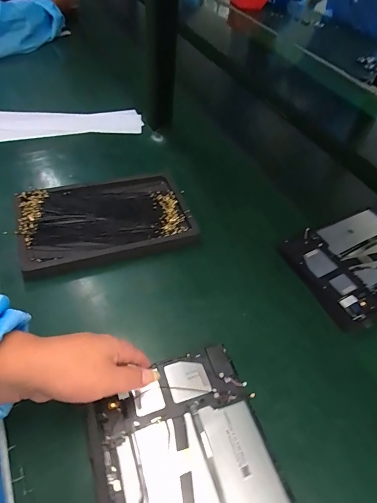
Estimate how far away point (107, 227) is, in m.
0.49
